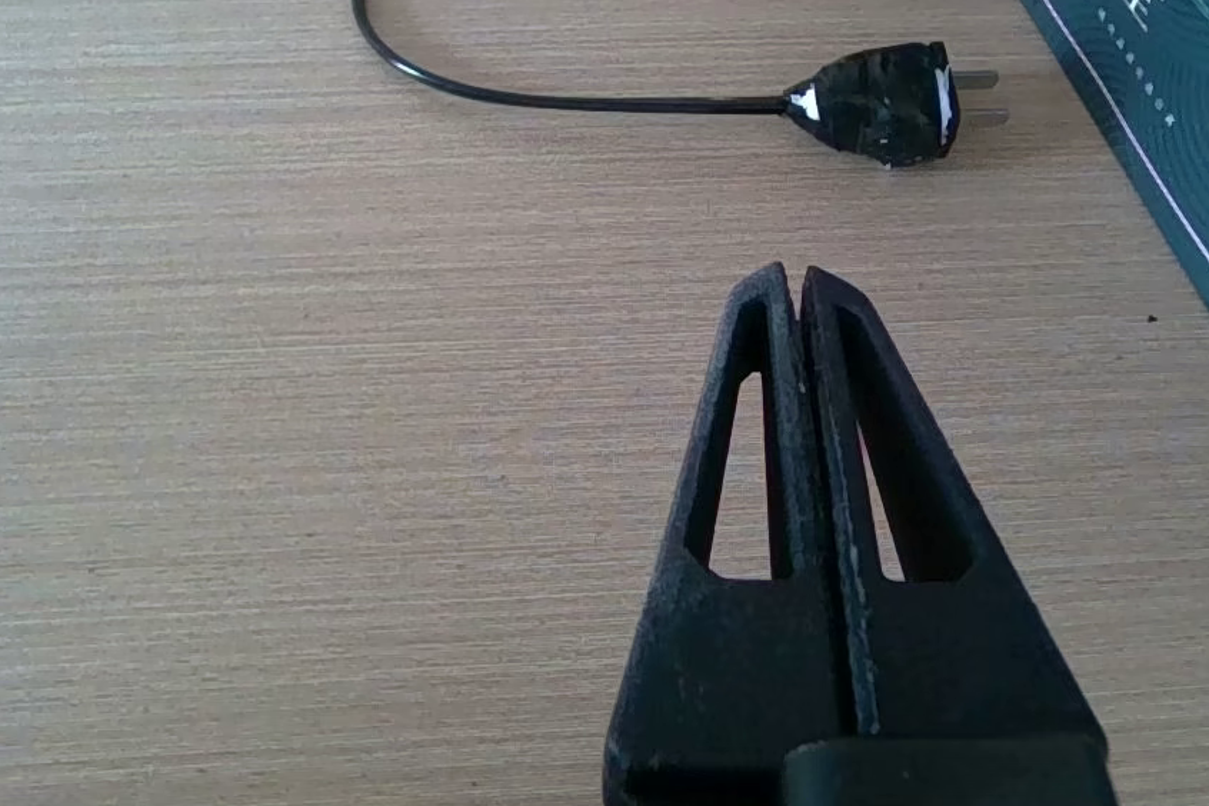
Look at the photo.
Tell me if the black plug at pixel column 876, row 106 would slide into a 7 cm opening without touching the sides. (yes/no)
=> Yes
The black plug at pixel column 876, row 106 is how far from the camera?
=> 25.5 cm
